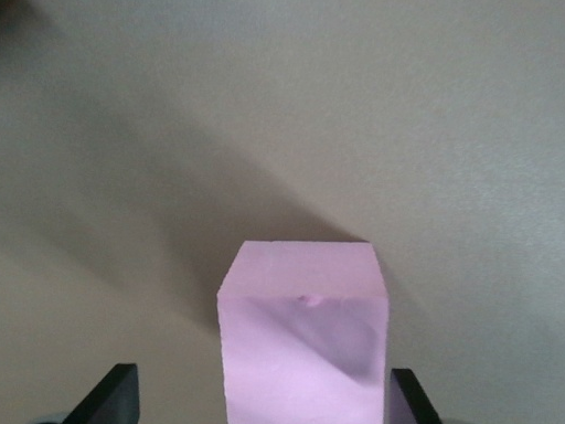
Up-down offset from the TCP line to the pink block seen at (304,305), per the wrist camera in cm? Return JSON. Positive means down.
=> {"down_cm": -3.8}
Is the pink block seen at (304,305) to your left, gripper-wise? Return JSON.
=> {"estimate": false}
